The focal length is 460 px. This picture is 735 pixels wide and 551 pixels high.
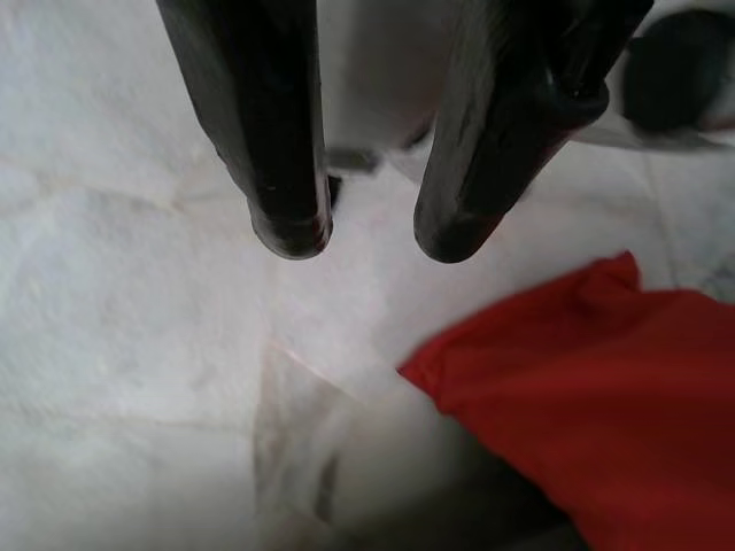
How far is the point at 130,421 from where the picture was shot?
573mm

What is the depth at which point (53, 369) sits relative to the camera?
55.6cm

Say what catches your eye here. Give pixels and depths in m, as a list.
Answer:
- pillow [597, 392]: 0.355 m

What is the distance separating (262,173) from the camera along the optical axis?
0.211 feet

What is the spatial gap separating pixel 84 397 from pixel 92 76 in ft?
1.310

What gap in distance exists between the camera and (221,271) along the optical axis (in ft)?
1.932

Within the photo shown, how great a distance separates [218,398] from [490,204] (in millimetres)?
591

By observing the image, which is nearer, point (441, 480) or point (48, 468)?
point (48, 468)

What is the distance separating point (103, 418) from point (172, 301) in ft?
0.555

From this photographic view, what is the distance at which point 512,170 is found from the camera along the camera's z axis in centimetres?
6.4

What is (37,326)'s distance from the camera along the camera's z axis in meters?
0.552

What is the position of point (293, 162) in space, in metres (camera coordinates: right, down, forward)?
(-0.011, -0.016, 0.064)

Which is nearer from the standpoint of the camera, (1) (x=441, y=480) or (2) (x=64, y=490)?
(2) (x=64, y=490)

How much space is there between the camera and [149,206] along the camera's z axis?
0.570 metres

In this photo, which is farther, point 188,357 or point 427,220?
point 188,357

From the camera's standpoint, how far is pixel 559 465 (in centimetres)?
36.8

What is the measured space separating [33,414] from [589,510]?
61.7 cm

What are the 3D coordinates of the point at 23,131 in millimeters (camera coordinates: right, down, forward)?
(-420, -172, 543)
